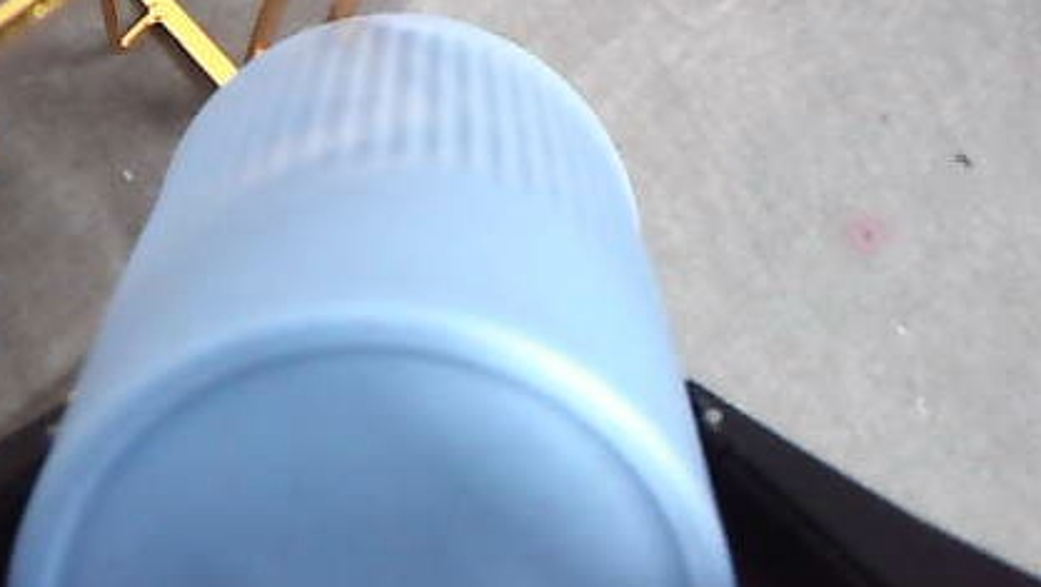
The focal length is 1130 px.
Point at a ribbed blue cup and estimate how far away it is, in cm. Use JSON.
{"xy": [370, 530], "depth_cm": 8.3}
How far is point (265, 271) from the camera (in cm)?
8.9
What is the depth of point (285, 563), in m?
0.08
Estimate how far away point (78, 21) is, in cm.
27.0
